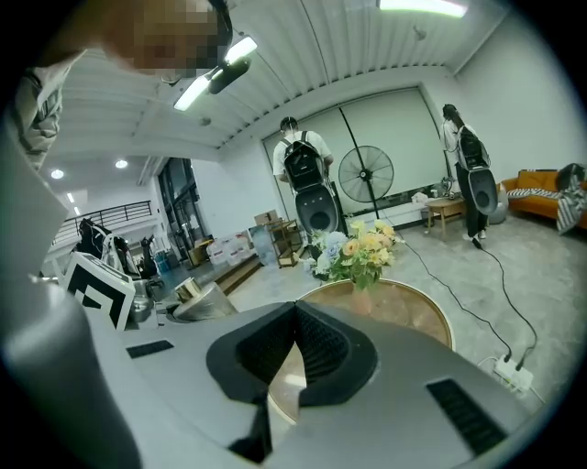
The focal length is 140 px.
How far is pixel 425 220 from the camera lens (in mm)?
1823

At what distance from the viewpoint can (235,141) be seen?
8.220 ft

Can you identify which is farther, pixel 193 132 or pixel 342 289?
pixel 193 132

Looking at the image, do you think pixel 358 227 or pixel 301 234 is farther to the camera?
pixel 301 234

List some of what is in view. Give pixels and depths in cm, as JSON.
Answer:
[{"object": "table", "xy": [414, 311], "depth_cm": 34.5}]

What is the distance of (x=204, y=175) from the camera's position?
122.47 inches

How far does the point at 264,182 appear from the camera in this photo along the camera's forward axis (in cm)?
264.3

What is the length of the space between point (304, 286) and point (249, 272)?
1167 millimetres

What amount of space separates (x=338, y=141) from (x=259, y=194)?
1828 mm

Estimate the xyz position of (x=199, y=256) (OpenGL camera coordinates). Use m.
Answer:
(-2.652, -0.628, -3.412)

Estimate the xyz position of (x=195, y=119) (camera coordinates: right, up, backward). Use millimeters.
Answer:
(-1580, 1834, -1558)

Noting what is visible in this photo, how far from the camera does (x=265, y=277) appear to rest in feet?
6.652

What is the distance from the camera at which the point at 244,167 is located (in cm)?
268.4

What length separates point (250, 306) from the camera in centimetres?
137.3

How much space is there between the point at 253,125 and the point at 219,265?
2.871m

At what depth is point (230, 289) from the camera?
1.826 meters

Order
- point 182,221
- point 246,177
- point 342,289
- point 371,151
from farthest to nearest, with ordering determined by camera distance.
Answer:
point 182,221
point 246,177
point 371,151
point 342,289

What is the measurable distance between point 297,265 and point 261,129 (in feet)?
8.518
